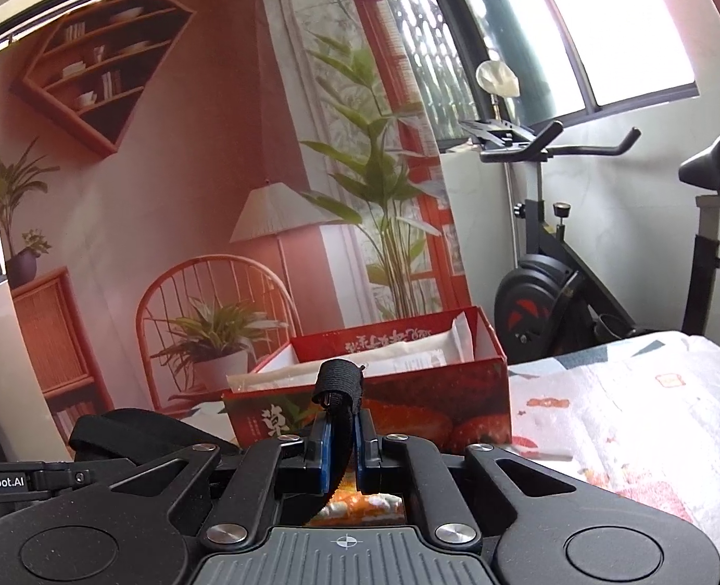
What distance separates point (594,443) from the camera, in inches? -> 13.8 in.
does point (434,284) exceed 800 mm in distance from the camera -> Yes.
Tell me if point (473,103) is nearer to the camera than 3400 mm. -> Yes.
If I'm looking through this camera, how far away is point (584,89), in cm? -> 113.5 cm.
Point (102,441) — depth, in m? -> 0.187 m.
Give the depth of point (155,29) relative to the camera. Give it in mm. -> 787 mm.
